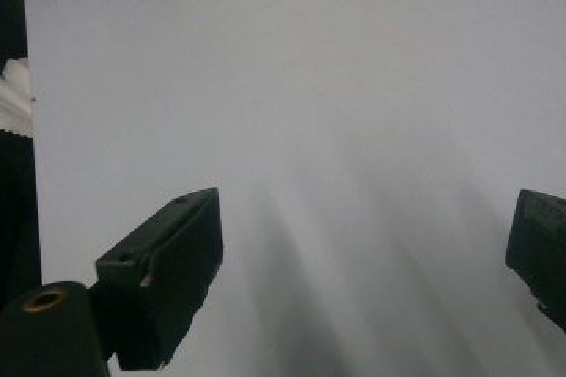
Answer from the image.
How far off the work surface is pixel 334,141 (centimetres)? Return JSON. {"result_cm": 0.0}
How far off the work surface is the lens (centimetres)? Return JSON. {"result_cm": 13.5}
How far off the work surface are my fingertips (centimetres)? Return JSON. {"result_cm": 3.3}
